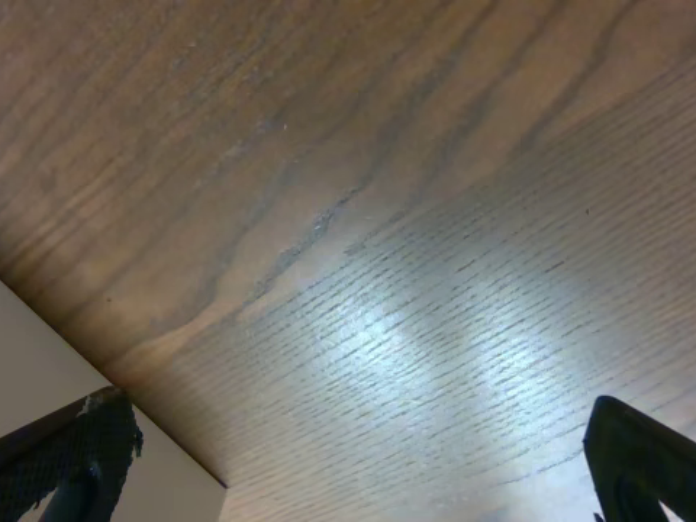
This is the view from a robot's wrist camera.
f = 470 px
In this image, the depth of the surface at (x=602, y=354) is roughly 22 cm.
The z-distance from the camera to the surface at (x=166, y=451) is 26 cm.
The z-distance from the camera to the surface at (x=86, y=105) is 19 cm.
